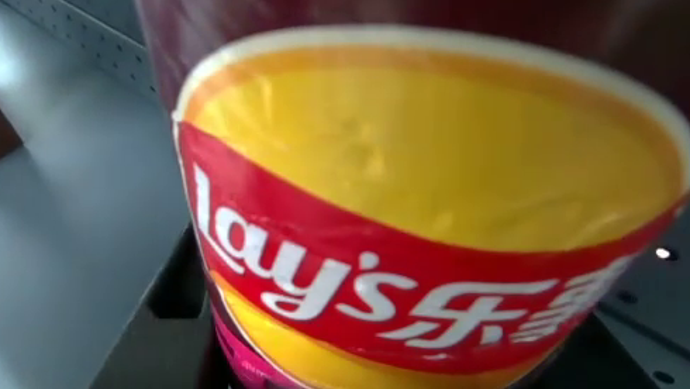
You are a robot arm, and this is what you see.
**Question:** Camera distance of the point at (162, 213)?
**Answer:** Estimated at 0.286 m.

**Question:** Who's closer to the camera, the point at (121, 257) or the point at (103, 133)?
**Answer:** The point at (121, 257) is nearer the lens.

**Question:** Find the real distance, not the image one, between the point at (38, 141) and the point at (38, 224).
**Answer:** Roughly 0.082 m.

